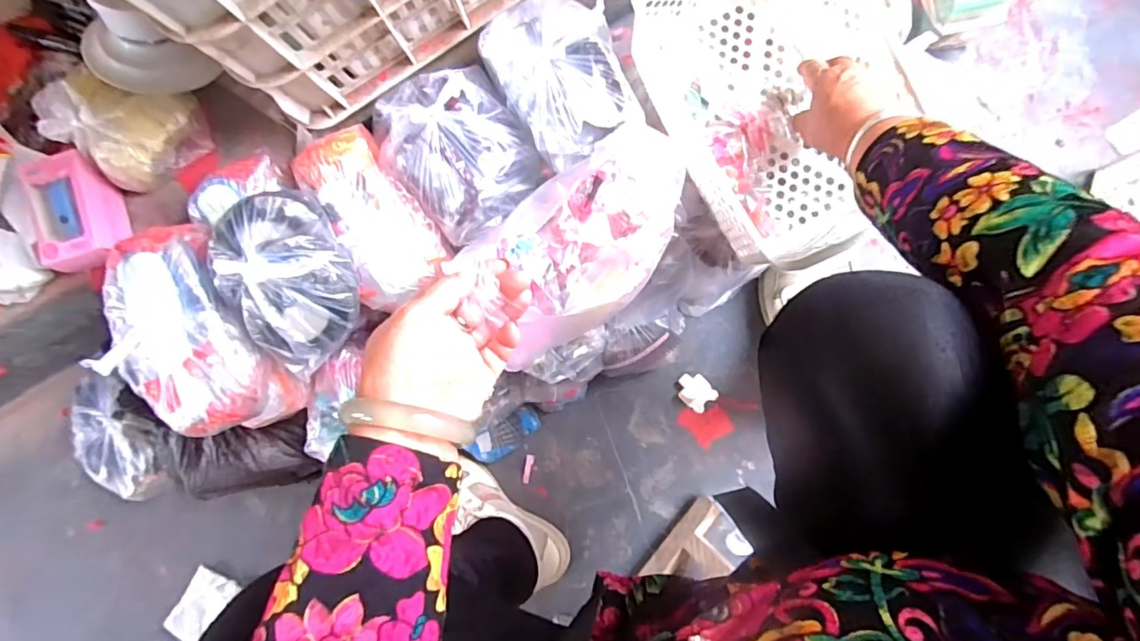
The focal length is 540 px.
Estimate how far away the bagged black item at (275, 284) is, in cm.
49.9
